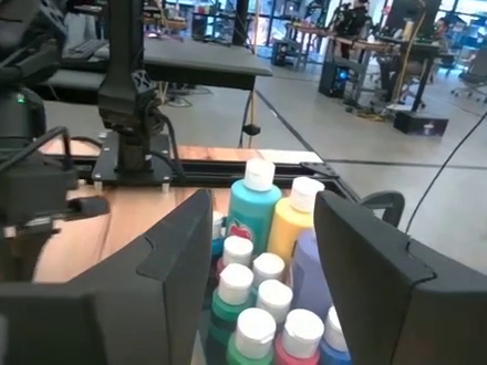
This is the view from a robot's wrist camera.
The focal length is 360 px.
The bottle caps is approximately 2.7 cm in width.
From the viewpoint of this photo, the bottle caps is 27.5 cm away.
